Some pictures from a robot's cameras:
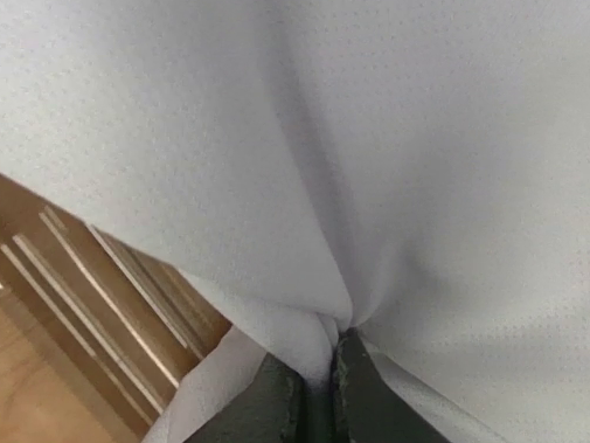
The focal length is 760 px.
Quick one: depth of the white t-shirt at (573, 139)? approx. 15.1cm
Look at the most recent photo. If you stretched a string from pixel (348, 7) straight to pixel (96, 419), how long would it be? approx. 11.9cm
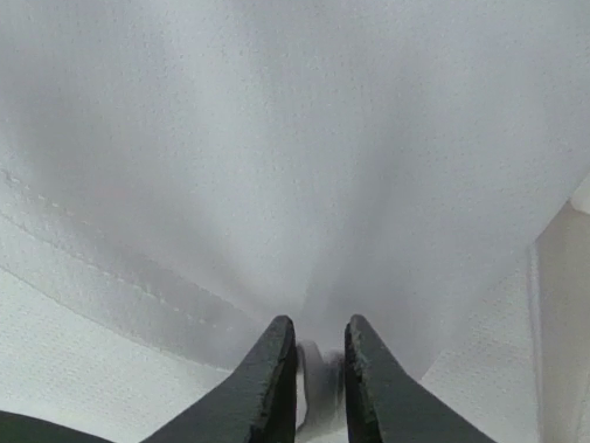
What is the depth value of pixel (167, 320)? approx. 17.1cm
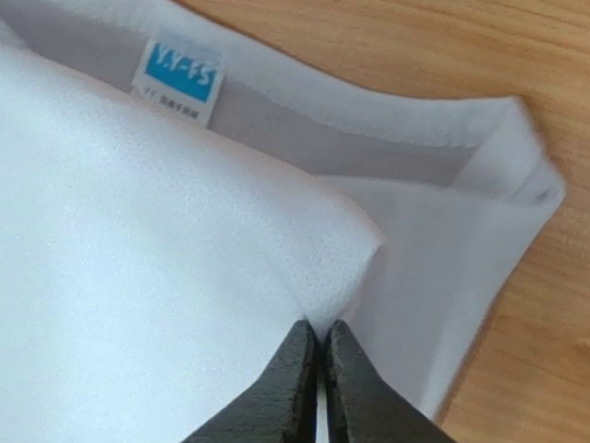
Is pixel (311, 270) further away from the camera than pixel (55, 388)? nope
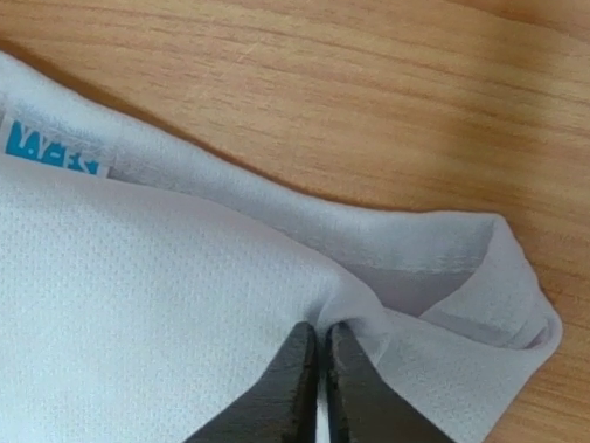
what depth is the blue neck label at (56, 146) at approx. 15.8cm
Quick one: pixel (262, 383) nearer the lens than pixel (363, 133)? yep
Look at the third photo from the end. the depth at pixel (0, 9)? approx. 15.3cm
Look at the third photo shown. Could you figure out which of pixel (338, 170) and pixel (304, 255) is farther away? pixel (338, 170)
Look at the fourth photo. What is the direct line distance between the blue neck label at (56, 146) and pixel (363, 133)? approx. 6.4cm
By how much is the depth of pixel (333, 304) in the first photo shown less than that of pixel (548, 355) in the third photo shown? 5.8cm
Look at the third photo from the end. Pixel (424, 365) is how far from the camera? approx. 18.3cm
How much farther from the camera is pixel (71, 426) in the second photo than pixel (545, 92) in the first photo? 5.3cm
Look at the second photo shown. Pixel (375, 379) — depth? approx. 10.6cm
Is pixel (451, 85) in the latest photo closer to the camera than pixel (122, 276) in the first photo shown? yep
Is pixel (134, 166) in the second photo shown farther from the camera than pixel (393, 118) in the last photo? yep
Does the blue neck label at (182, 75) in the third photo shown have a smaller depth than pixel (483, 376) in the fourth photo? nope
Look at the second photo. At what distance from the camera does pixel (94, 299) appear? approx. 16.8cm
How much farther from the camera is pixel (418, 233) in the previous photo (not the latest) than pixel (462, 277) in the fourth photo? 5.3cm
